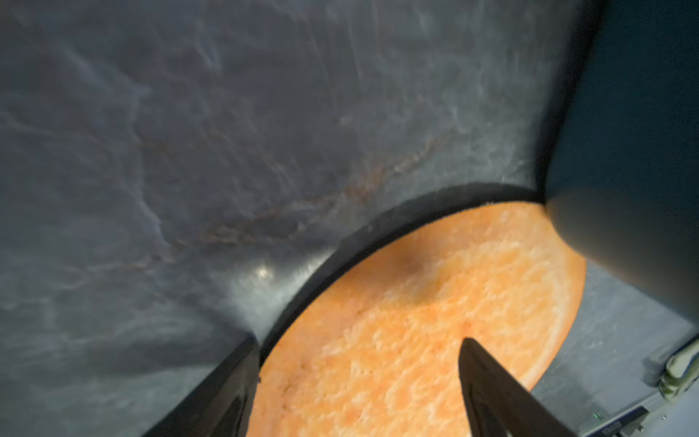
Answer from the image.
**From the fingertips, how far forward (along the gripper axis) is the orange coaster at x=484, y=276, in millimetres? Roughly is fine. Answer in JSON.**
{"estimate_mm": 23}

**In image space from the wrist cam, does the gripper go up or down toward the orange coaster at x=484, y=276? Answer in JSON.**
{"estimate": "up"}

